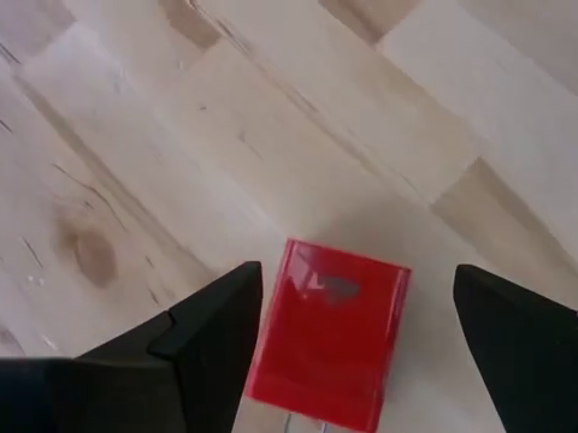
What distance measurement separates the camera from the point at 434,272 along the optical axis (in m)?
0.153

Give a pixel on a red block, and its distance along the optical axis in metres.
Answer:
(328, 338), 0.128 metres

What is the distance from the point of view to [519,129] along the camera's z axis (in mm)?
159

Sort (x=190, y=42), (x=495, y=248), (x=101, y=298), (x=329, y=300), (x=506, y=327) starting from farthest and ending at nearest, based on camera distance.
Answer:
(x=190, y=42), (x=101, y=298), (x=495, y=248), (x=329, y=300), (x=506, y=327)

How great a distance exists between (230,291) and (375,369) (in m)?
0.064

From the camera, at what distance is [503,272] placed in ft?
0.487

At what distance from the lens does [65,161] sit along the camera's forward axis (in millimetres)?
187

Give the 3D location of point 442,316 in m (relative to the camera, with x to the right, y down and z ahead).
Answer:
(0.061, 0.040, 0.149)

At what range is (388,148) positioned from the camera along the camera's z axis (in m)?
0.166

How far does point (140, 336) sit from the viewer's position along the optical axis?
0.226 feet

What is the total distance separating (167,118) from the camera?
0.184m

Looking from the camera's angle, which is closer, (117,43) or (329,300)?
(329,300)

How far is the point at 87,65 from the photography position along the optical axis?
197 millimetres

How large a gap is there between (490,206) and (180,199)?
13.2 centimetres

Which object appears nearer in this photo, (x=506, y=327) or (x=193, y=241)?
(x=506, y=327)

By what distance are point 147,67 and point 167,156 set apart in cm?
4.7

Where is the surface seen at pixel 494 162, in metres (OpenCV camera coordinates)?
(0.087, -0.023, 0.158)

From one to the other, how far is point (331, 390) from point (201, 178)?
103mm
